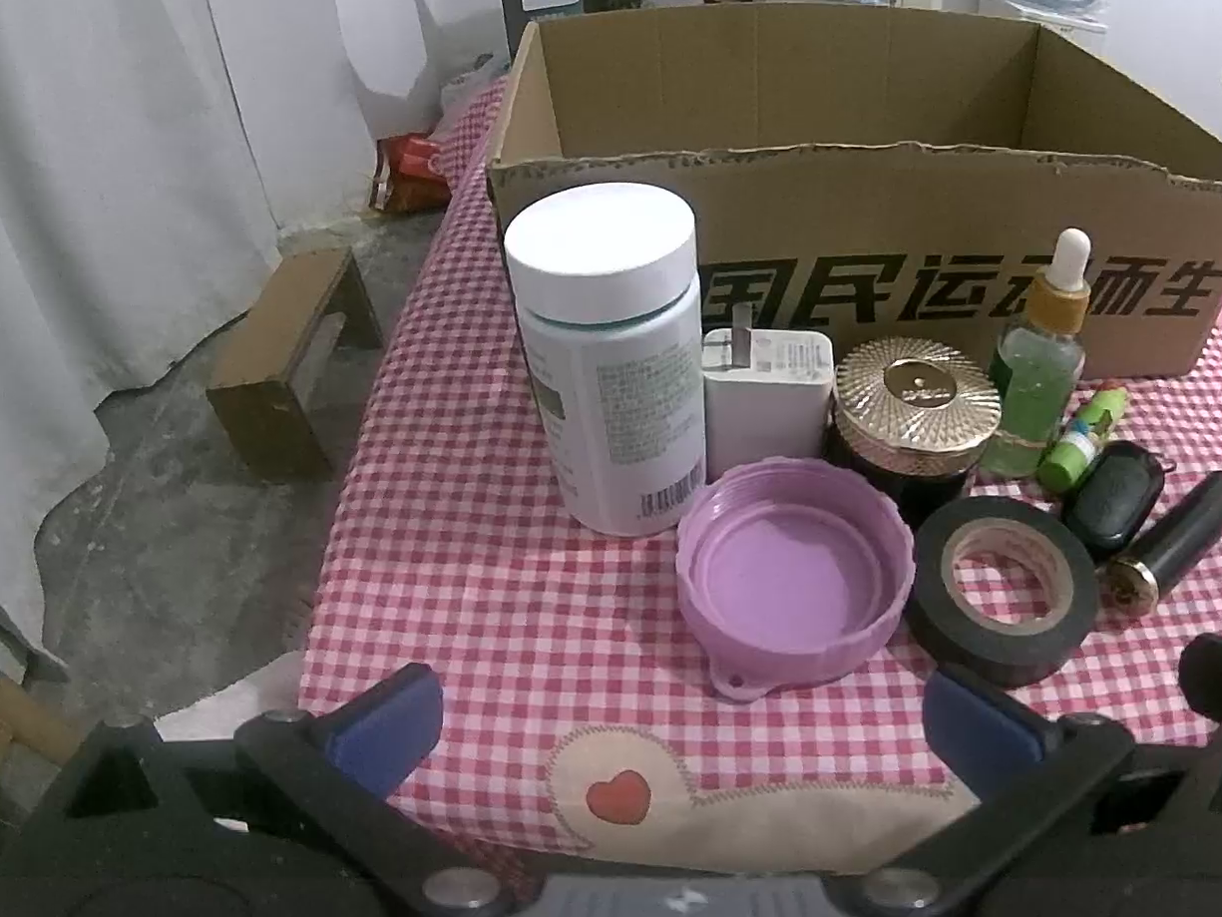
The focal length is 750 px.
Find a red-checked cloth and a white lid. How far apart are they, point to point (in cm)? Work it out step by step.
Red-checked cloth: pixel (552, 629), depth ≈ 20.5 cm
White lid: pixel (596, 255), depth ≈ 16.6 cm
Offset across the image ≈ 9.4 cm
Depth offset = 20.5 - 16.6 = 3.9 cm
Straight-line distance = sqrt(offset across the image^2 + depth offset^2) = sqrt(9.4^2 + 3.9^2) = 10.2 cm
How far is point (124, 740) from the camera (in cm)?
7.5
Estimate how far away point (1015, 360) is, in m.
0.22
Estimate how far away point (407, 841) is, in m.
0.07
